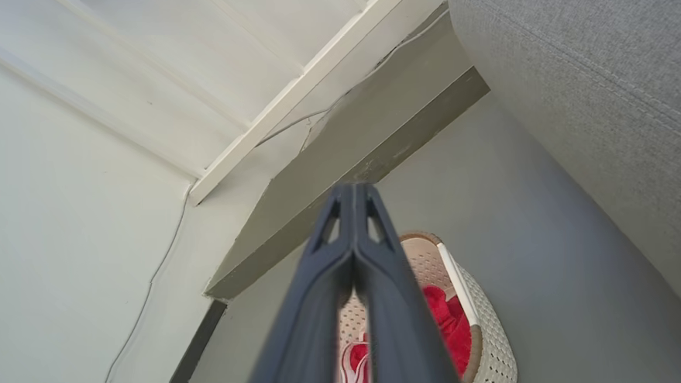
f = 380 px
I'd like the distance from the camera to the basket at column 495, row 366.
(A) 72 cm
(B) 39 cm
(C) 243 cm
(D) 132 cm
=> (B)
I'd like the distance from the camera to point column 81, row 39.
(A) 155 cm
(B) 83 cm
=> (B)
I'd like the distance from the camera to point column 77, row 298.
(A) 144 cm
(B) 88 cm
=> (B)
